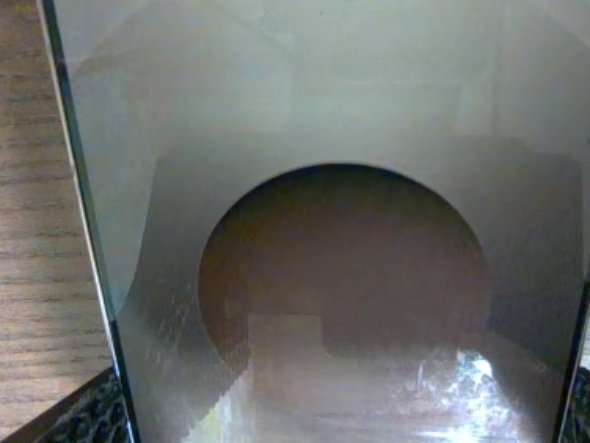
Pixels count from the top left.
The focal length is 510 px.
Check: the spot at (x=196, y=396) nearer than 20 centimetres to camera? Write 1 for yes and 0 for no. 1
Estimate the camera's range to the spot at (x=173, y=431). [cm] Somewhere near 9.0 centimetres.
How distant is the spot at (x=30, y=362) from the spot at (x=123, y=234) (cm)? It's about 4.3 centimetres.
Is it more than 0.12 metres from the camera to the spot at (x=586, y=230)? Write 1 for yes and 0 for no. 0
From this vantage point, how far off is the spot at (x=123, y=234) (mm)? Its depth is about 76 millimetres.
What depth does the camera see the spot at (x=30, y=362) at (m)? Roughly 0.101 metres from the viewpoint.
